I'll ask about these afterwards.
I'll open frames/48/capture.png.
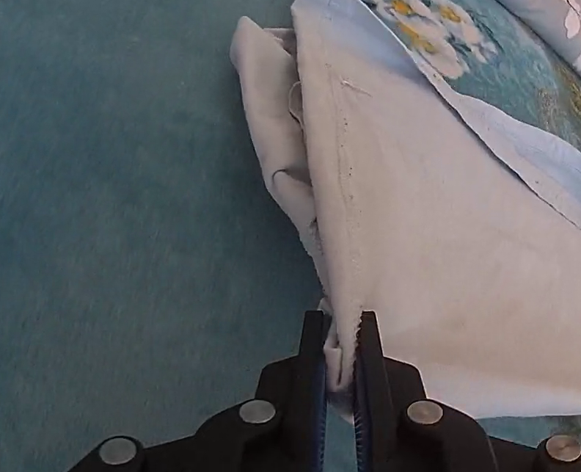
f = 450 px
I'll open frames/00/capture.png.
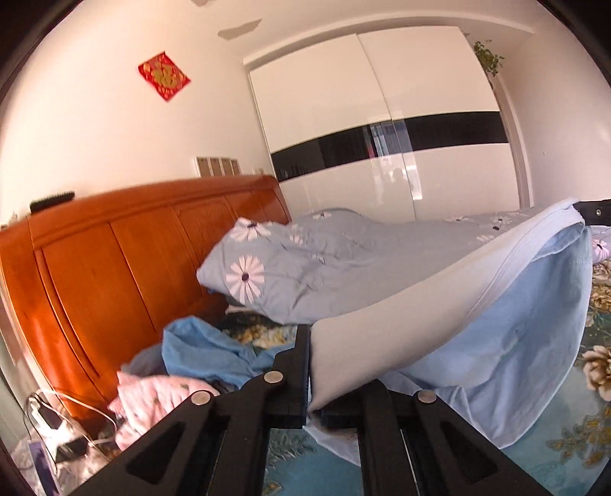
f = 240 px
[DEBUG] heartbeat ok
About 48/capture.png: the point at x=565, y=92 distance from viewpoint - 19 in
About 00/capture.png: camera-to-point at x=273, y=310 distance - 30 in
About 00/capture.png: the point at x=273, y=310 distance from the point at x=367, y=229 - 36 in
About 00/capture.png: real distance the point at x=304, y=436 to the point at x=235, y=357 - 10 in
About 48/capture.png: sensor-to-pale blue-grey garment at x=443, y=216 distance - 8 in
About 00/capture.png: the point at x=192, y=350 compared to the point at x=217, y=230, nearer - the point at x=192, y=350
